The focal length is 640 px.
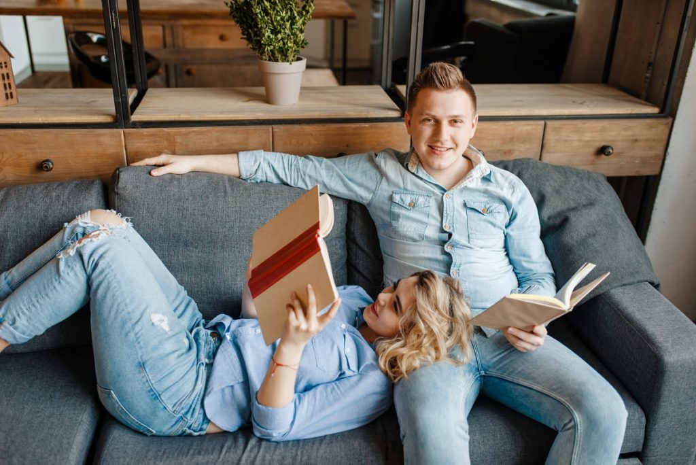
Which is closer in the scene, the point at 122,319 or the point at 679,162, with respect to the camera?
the point at 122,319

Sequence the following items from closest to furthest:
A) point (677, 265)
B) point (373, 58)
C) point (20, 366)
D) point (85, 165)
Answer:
point (20, 366) < point (85, 165) < point (677, 265) < point (373, 58)

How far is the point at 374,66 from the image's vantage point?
19.1ft

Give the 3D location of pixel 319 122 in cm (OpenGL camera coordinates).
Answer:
(-10, 37, -217)

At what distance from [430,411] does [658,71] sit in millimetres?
1654

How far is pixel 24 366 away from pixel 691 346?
1.77 m

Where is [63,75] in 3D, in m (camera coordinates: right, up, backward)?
(-2.53, 1.39, -5.67)

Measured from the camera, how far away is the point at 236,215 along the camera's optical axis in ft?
6.34

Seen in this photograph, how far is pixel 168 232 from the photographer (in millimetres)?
1904

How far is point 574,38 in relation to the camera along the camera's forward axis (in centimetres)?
296

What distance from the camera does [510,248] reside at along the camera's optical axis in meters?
1.92

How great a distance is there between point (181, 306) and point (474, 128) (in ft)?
3.22

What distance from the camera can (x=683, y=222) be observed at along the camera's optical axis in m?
2.51

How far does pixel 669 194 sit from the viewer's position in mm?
2461

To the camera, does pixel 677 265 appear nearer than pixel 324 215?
No

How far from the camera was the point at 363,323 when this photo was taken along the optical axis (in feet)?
5.90

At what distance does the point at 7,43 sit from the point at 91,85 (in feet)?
5.01

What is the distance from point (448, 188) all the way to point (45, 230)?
1.18m

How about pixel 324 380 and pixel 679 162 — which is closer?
pixel 324 380

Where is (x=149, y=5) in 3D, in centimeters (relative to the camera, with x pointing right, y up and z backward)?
(-120, 138, -388)

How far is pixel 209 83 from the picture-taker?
4.56 metres

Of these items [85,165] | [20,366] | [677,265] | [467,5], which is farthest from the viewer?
[467,5]

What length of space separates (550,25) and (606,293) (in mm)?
1710
